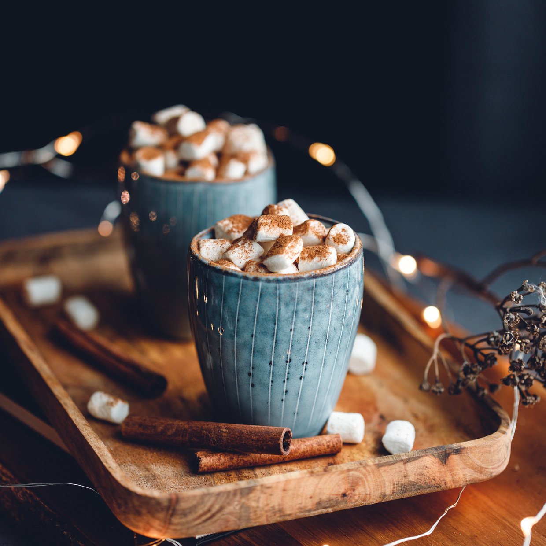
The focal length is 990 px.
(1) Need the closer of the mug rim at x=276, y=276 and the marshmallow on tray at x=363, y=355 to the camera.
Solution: the mug rim
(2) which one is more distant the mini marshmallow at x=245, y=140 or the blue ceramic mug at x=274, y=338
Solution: the mini marshmallow
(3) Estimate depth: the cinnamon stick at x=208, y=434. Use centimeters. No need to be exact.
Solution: approximately 47 cm
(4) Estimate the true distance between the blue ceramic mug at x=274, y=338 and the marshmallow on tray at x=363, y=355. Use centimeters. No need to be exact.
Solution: approximately 11 cm
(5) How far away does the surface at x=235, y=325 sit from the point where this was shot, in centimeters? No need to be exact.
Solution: approximately 45 cm
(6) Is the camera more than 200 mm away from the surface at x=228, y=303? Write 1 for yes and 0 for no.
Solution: 1
